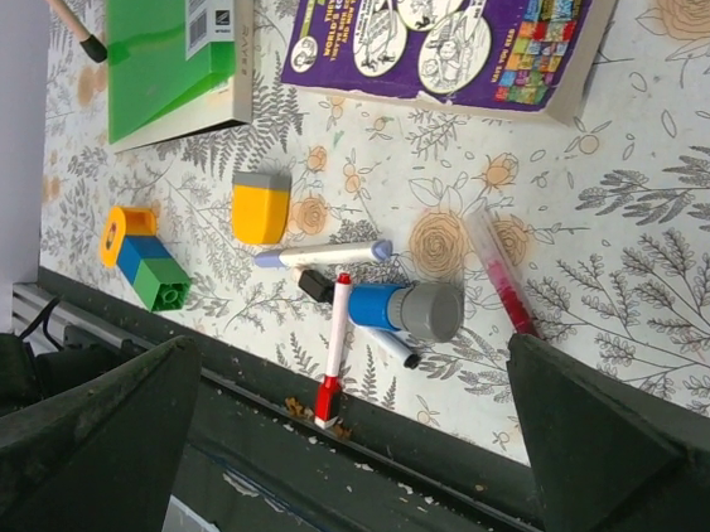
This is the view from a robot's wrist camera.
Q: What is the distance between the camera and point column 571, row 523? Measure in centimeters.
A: Roughly 10.5 cm.
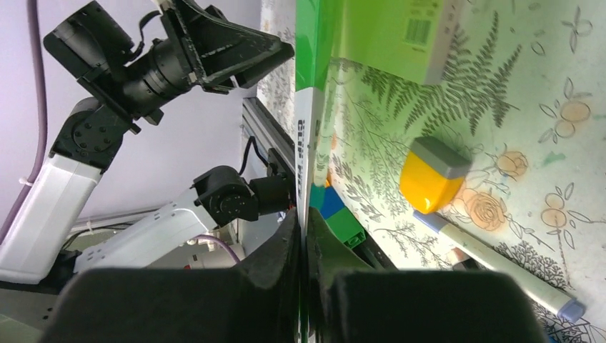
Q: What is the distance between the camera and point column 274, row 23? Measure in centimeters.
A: Roughly 50.6 cm.
